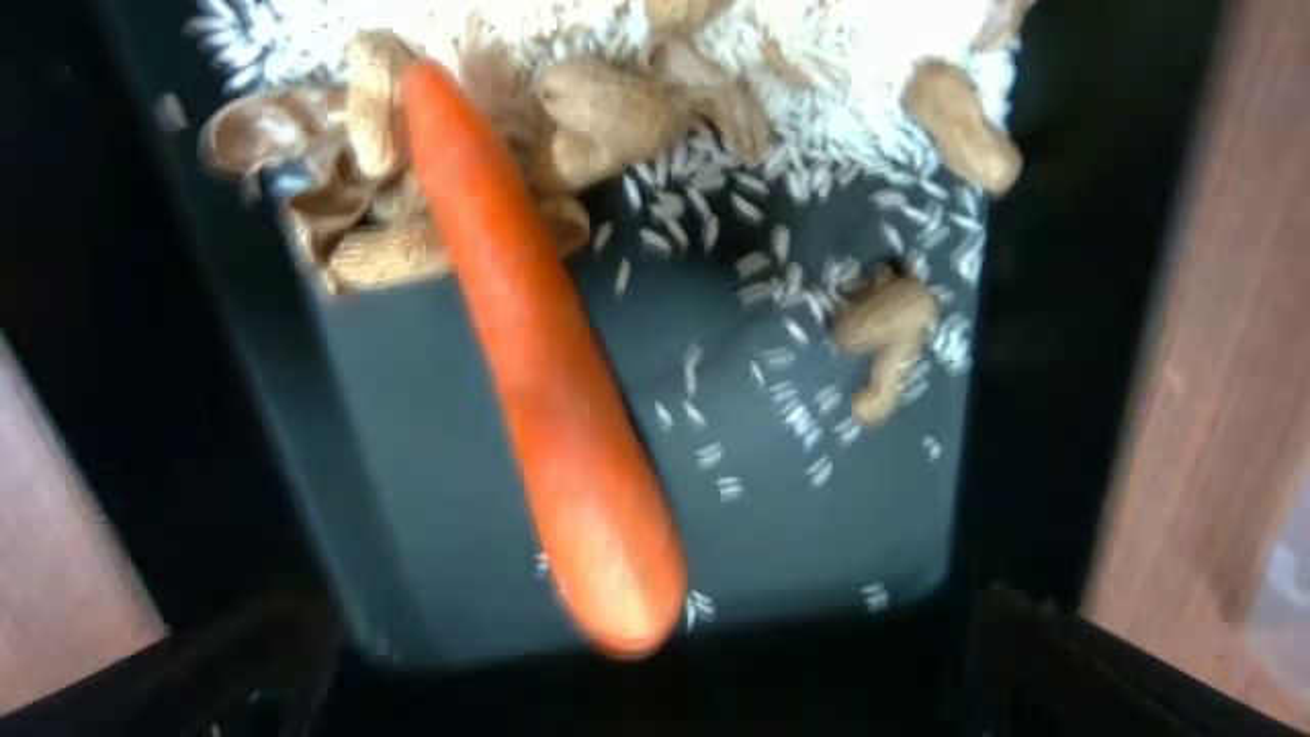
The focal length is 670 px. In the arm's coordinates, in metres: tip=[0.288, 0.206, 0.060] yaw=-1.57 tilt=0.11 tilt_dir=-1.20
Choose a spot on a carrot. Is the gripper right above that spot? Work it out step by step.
Carrot: at (598, 508)
Going straight down, the gripper lands at: (633, 466)
Offset right in the picture: about -0.007 m
Offset up in the picture: about -0.007 m
Picture right, in the arm's axes = (cos(yaw), sin(yaw)) = (cos(-1.57), sin(-1.57)) = (0.001, -1.000)
Picture up, in the arm's axes = (-sin(yaw), cos(yaw)) = (1.000, 0.001)
Move = offset right * picture right + offset up * picture up = -0.007 * (0.001, -1.000) + (-0.007) * (1.000, 0.001) = (-0.007, 0.007) m
Goal = tip + move = (0.288, 0.206) + (-0.007, 0.007) = (0.281, 0.213) m
Distance to move = sqrt((-0.007)^2 + 0.007^2) = 0.010 m
Lined up (within 0.02 m)? 0.010 < 0.02, so yes
